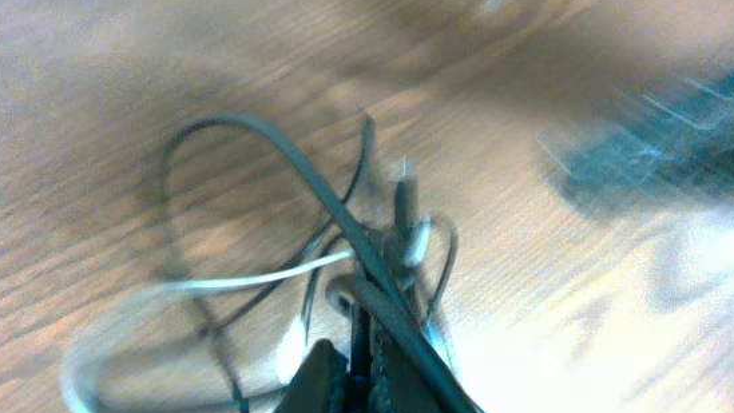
Tell which is farther away: point (x=484, y=83) or point (x=296, y=349). Answer in a sentence.
Between point (x=296, y=349) and point (x=484, y=83), the one that lies farther from the camera is point (x=484, y=83).
From this vantage point, how far off is point (x=19, y=366)? Answer in a sentence.
From where the picture was taken, point (x=19, y=366) is about 9.1 in away.
What's the range from the camera to point (x=530, y=409)? Answer in a sentence.
The camera is separated from point (x=530, y=409) by 11.0 in.
